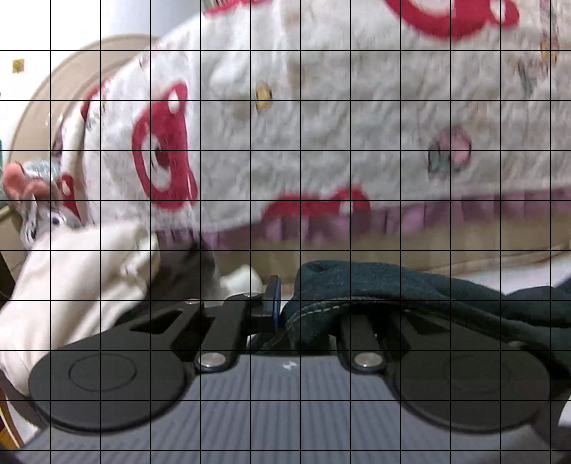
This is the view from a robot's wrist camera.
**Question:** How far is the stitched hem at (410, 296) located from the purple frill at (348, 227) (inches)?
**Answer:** approximately 12.3 inches

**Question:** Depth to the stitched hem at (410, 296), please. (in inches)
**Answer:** approximately 3.3 inches

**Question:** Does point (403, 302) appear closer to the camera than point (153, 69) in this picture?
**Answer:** yes

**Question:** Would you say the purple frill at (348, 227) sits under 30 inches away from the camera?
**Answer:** yes

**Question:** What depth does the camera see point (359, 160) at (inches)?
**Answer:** approximately 14.2 inches

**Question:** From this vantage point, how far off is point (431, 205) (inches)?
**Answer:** approximately 13.8 inches

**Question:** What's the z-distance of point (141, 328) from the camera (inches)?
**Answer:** approximately 2.9 inches

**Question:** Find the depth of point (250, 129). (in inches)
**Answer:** approximately 15.2 inches

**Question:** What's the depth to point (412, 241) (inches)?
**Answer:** approximately 15.3 inches

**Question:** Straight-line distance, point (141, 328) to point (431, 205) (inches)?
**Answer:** approximately 15.2 inches

